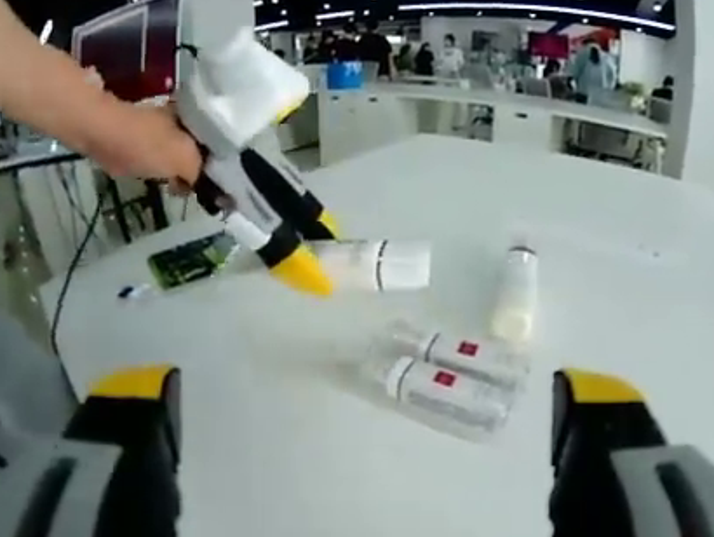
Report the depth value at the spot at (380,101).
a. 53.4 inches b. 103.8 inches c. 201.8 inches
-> b. 103.8 inches
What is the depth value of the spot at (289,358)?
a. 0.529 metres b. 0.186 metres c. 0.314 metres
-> c. 0.314 metres
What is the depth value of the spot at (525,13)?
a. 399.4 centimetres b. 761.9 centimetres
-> a. 399.4 centimetres
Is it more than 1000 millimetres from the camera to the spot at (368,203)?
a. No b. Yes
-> a. No
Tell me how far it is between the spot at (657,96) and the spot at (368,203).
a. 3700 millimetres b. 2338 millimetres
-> a. 3700 millimetres
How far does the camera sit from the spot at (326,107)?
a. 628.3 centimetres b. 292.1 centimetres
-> b. 292.1 centimetres
